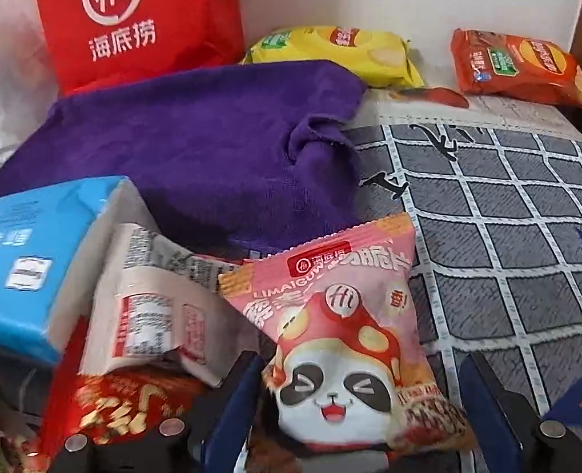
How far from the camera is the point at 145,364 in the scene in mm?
105

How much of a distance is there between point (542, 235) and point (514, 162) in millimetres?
75

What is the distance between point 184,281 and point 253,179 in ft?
0.201

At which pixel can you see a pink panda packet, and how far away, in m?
(339,335), 0.089 m

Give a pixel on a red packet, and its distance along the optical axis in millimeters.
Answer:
[116,403], 98 millimeters

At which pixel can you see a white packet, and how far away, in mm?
(156, 312), 114 mm

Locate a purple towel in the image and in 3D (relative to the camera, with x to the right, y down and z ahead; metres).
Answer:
[197,146], at (-0.075, -0.070, 0.265)

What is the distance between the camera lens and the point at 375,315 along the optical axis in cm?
9.7

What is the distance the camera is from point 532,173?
205 millimetres

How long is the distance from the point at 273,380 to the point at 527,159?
24.1 cm

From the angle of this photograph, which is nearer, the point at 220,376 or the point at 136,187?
the point at 220,376

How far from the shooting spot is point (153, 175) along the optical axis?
0.245 meters

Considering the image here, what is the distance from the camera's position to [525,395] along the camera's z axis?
0.105 metres

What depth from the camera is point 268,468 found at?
0.082m

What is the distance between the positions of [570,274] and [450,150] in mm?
122

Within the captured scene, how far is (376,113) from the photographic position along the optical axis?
10.97 inches

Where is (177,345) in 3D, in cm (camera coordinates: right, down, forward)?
(-3.8, 3.4, 10.8)

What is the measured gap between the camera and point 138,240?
137 millimetres

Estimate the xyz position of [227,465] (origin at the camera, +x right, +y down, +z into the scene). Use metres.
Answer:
(-0.018, 0.053, 0.070)

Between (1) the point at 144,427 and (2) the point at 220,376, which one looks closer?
(1) the point at 144,427

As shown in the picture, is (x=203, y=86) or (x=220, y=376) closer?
(x=220, y=376)
